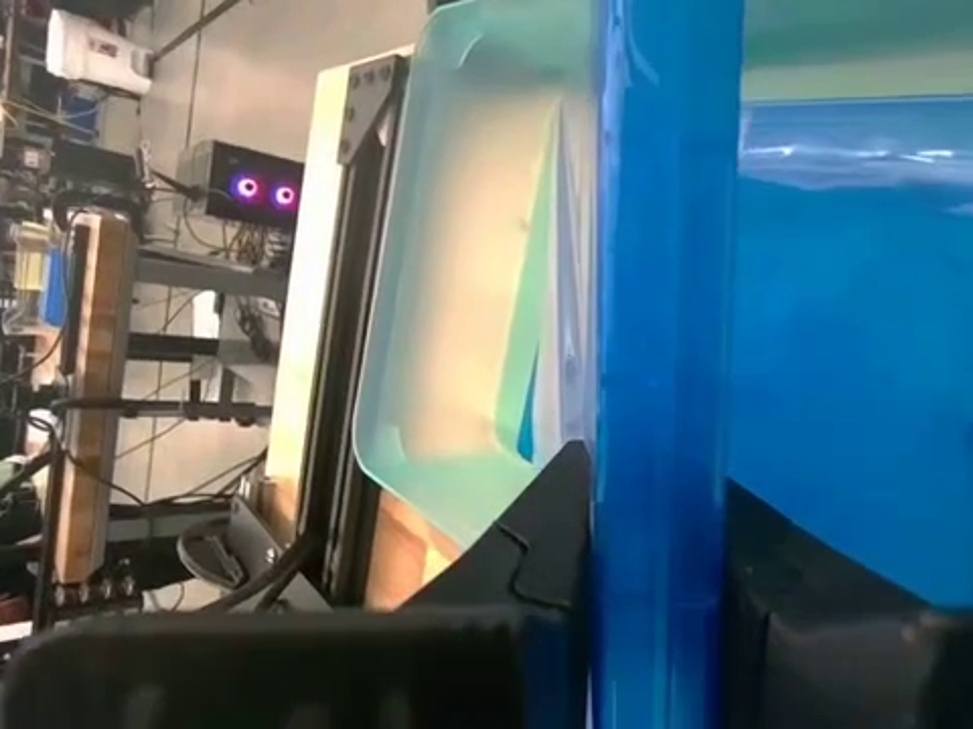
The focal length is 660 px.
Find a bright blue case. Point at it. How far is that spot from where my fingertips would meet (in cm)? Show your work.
Where the fingertips would meet: pixel (634, 472), depth ≈ 10.9 cm
Bright blue case: pixel (665, 347), depth ≈ 6.6 cm
Forward = object depth − fingertip depth = 6.6 − 10.9 = -4.3 cm
Right of the fingertips ≈ -0.1 cm
Down from the fingertips ≈ -2.0 cm
Distance = √(forward² + right² + down²) = √((-4.3)² + (-0.1)² + (-2.0)²) = 4.7 cm
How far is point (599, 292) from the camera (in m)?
0.068
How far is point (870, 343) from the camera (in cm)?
17.4
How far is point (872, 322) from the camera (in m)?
0.174
